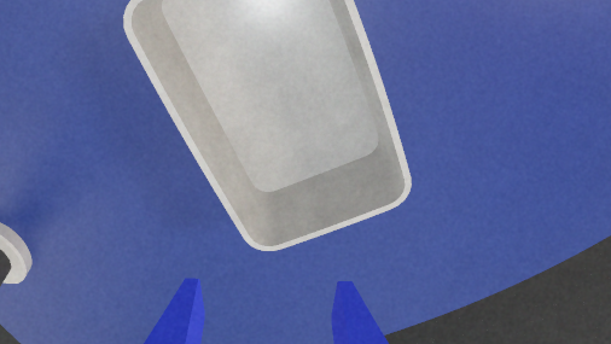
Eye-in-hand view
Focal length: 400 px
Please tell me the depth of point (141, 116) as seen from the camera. 32.3 centimeters
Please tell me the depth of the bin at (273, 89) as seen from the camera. 32.1 centimeters
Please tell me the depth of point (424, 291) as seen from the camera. 46.9 centimeters
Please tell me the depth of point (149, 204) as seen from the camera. 36.8 centimeters
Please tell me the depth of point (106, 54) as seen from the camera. 29.2 centimeters
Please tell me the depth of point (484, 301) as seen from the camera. 188.7 centimeters
